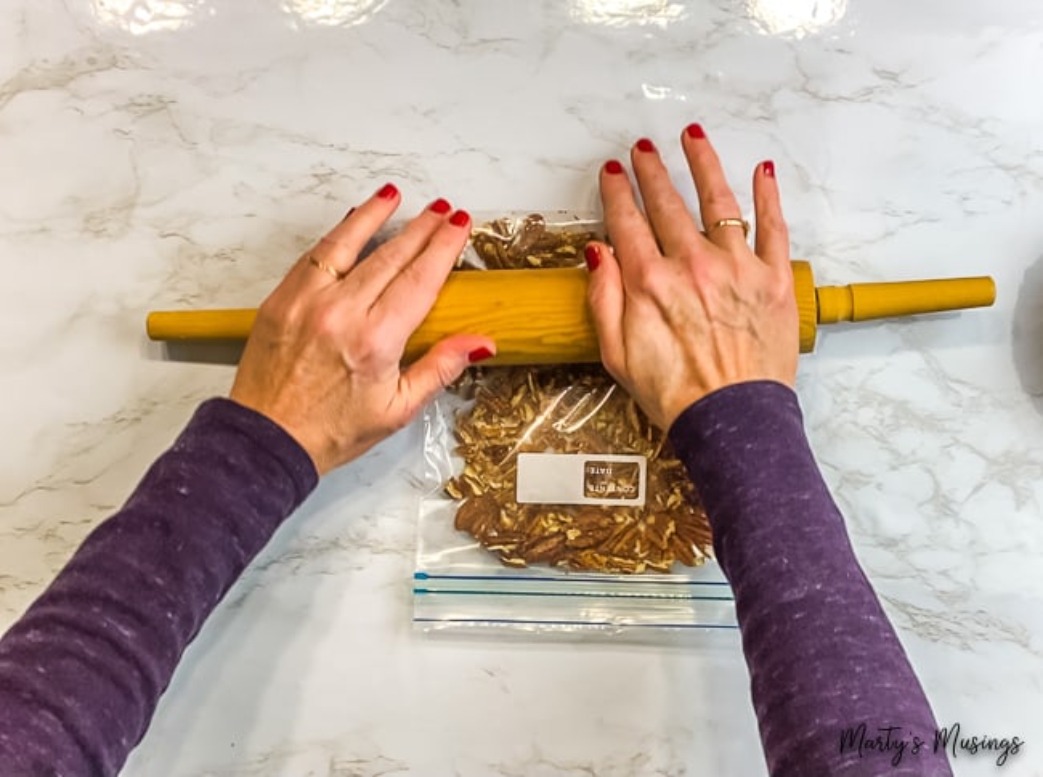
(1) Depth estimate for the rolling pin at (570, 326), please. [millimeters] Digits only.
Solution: 826
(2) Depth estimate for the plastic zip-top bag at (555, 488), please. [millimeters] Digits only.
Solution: 865
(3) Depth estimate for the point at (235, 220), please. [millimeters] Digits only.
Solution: 896
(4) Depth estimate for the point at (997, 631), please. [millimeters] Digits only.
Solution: 894
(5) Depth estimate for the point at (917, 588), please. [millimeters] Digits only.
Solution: 895
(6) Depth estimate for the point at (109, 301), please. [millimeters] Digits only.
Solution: 899
